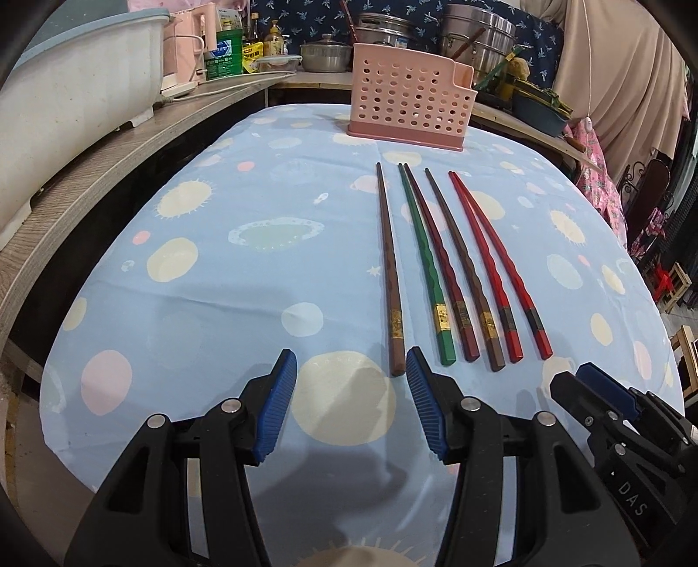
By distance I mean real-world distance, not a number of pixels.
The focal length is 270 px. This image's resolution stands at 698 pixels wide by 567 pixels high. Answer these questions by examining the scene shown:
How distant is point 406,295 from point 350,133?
294 mm

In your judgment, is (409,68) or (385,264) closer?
(385,264)

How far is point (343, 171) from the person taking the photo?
272mm

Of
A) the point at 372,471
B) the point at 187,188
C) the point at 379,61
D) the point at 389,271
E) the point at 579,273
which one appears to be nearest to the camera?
the point at 372,471

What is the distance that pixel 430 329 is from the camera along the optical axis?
156mm

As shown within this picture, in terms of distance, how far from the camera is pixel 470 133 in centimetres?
45.4

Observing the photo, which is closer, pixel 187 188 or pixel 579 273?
pixel 579 273

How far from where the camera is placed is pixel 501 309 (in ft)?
0.54

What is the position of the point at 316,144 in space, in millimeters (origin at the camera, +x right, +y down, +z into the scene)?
(-44, -183, 320)

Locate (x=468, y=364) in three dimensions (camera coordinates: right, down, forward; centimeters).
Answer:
(6.9, 4.8, 14.2)

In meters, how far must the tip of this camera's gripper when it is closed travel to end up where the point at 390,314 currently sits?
0.04

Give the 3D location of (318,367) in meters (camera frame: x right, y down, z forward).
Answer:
(-0.017, 0.045, 0.137)

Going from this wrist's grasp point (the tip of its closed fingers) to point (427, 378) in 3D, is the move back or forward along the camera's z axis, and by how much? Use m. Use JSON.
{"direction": "back", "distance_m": 0.037}

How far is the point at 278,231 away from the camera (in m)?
0.20

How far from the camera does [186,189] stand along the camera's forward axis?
23.9 cm

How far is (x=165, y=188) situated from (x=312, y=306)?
240 mm

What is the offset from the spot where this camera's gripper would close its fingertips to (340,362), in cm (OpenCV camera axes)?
(-0.5, 0.8, 0.9)

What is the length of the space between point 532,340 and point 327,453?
0.496 feet

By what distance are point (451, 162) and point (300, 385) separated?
1.092 feet

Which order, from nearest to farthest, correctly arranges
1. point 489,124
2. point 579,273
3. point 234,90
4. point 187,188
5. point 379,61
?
1. point 579,273
2. point 187,188
3. point 379,61
4. point 234,90
5. point 489,124

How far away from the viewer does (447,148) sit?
356mm

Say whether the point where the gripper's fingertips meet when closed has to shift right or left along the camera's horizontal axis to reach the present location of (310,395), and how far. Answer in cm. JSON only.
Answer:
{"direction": "left", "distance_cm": 2.0}

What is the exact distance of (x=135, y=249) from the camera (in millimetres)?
180

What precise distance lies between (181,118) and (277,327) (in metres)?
0.30

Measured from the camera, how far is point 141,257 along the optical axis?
17.4cm

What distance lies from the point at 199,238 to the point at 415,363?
18.8 centimetres

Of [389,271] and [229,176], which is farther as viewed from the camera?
[229,176]
